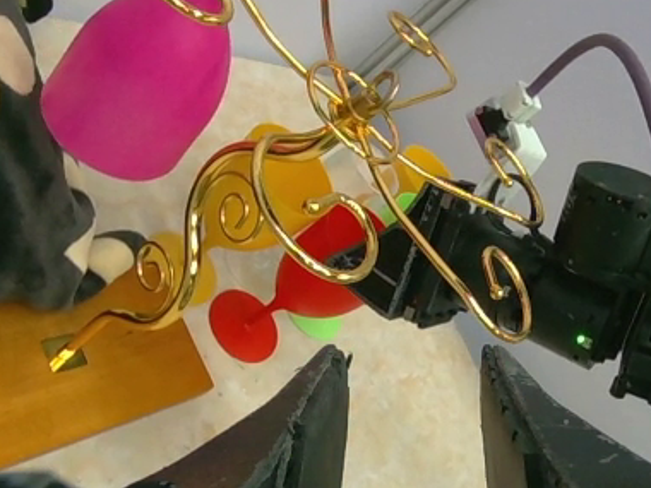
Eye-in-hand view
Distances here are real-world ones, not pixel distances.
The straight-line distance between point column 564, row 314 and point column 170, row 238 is 37.8 centimeters.
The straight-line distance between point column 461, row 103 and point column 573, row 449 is 88.0 centimeters.
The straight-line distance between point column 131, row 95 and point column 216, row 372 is 30.6 centimeters.
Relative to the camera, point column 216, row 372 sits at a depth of 59.2 centimeters.
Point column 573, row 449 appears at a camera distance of 8.4 centimeters.
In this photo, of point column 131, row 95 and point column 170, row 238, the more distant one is point column 170, row 238.
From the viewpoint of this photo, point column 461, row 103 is 92.1 centimeters away.
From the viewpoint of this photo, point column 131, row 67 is 34.1 centimeters away.
